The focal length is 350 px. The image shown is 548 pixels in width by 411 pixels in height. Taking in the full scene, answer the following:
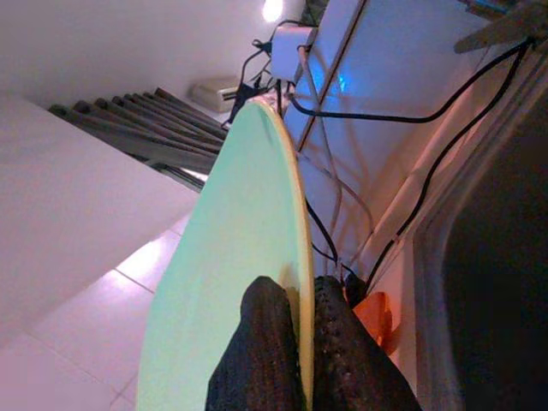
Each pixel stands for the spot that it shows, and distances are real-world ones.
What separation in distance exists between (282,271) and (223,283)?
65 mm

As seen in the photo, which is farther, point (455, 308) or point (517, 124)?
point (517, 124)

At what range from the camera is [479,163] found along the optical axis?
36.3 cm

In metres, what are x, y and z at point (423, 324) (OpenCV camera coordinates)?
(0.125, 0.103, 0.283)

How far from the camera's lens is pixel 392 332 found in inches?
13.09

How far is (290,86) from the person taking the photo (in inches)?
19.20

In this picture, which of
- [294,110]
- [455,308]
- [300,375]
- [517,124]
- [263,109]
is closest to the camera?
[300,375]

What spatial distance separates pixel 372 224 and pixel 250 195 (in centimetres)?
41.5

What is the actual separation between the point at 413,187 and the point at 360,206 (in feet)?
0.281

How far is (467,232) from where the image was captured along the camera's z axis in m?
0.344

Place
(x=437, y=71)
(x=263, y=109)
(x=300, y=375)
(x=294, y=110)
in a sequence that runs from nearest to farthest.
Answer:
(x=300, y=375) → (x=263, y=109) → (x=437, y=71) → (x=294, y=110)

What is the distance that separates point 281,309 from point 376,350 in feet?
0.068

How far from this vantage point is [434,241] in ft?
1.157

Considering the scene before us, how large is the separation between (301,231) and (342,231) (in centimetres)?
48.3

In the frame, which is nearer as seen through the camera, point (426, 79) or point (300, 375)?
point (300, 375)

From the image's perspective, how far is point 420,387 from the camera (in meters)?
0.236

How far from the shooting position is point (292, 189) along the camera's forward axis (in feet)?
0.311

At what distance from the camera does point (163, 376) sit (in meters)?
0.199

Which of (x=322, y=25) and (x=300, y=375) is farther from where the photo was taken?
(x=322, y=25)

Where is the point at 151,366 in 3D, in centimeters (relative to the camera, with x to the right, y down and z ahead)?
(-8.2, 10.9, 22.6)

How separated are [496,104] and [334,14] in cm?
21.5

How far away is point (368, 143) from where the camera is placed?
1.584 ft

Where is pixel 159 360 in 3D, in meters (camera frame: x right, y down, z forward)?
(-0.073, 0.101, 0.215)
